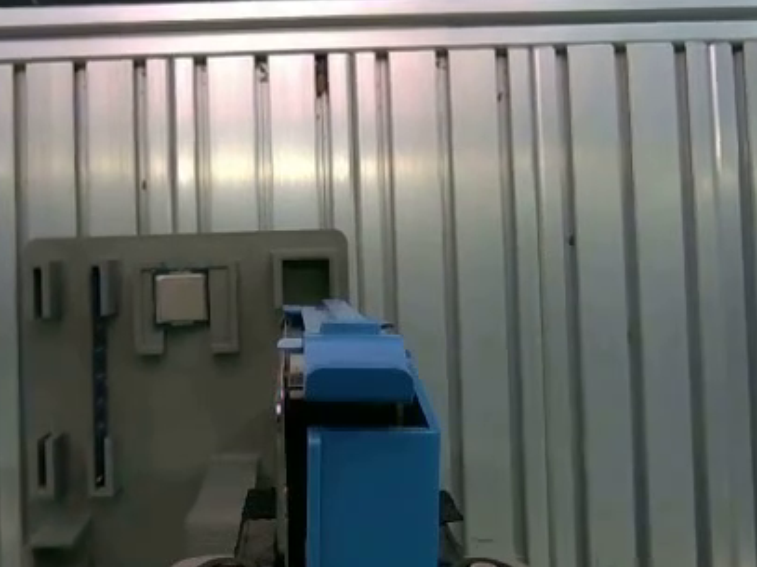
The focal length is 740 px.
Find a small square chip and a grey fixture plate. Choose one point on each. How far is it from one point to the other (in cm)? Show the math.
Small square chip: pixel (183, 296), depth ~ 46.4 cm
Grey fixture plate: pixel (77, 342), depth ~ 47.0 cm
Offset across the image ~ 7.5 cm
Depth offset = 47.0 - 46.4 = 0.6 cm
Distance = sqrt(offset across the image**2 + depth offset**2) = sqrt(7.5**2 + 0.6**2) = 7.5 cm
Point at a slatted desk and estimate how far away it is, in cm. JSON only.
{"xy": [635, 250], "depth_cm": 48.8}
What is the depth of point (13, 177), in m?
0.485
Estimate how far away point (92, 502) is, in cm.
46.7
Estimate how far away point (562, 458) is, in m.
0.480
